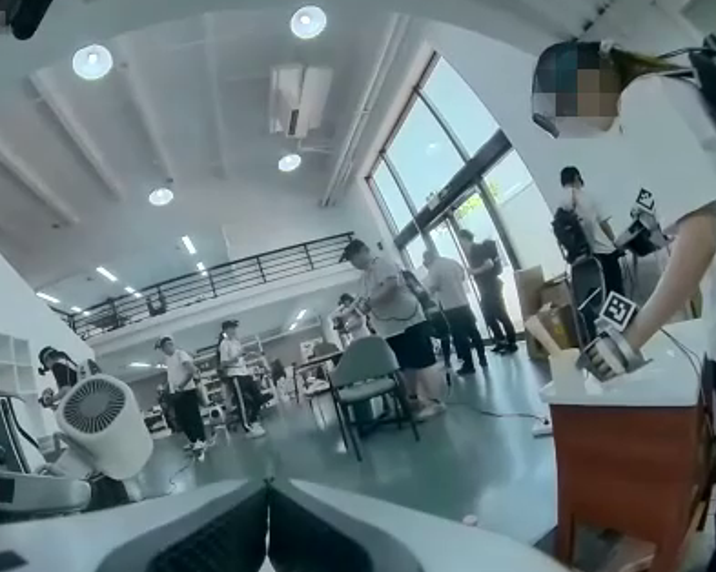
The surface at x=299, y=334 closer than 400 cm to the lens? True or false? false
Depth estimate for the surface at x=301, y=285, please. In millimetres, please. 6339 mm
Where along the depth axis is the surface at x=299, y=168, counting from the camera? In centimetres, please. 734.8 cm
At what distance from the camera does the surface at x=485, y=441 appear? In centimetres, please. 145.4 cm
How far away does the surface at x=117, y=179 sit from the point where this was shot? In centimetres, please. 491.1 cm
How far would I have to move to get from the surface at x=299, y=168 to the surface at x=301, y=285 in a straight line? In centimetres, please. 334.4 cm
